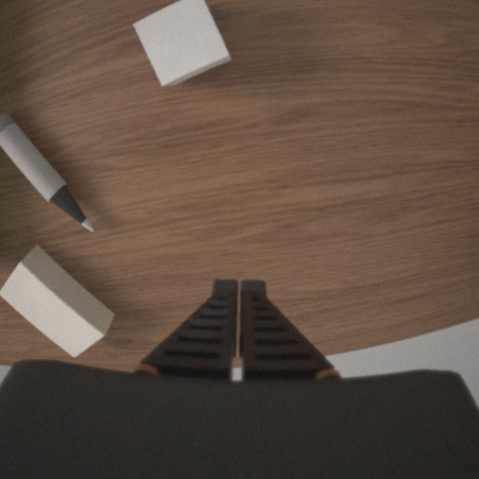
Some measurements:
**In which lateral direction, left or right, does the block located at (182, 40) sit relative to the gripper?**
left

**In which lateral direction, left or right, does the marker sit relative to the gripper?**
left

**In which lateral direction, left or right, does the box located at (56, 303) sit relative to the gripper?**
left

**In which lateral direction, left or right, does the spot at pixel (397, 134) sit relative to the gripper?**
right

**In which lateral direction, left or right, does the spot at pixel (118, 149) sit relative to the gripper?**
left

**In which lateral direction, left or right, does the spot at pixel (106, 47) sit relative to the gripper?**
left

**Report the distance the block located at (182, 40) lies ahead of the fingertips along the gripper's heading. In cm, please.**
7.4

